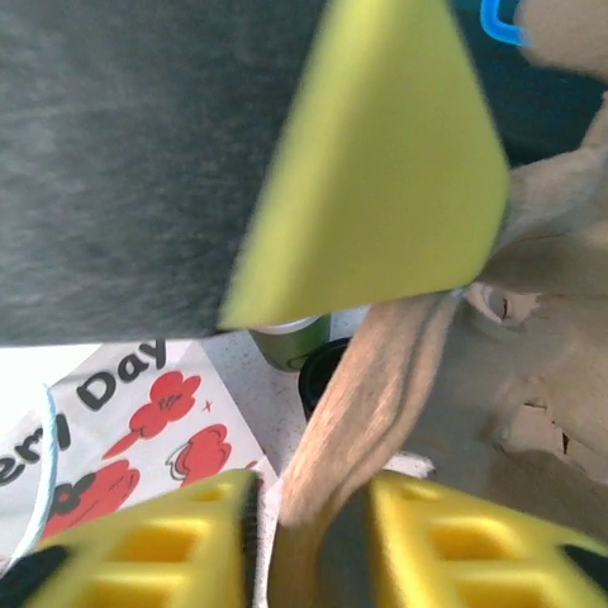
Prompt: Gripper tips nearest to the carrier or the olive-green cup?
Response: the carrier

